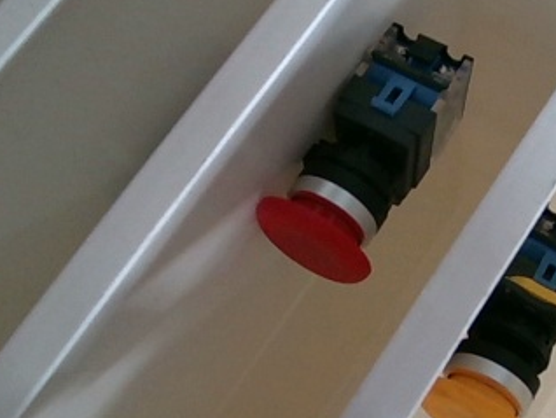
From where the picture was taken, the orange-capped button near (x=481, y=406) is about 19.0cm away.
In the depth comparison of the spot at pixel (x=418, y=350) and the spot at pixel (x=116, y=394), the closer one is the spot at pixel (x=418, y=350).
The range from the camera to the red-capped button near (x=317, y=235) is 19.3cm.
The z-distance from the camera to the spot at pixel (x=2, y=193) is 20.3cm.
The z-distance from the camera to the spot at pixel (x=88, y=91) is 20.8cm.
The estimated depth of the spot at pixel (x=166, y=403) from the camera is 20.2cm.
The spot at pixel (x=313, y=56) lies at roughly 16.9cm from the camera.
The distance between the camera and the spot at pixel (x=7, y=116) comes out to 19.1cm.
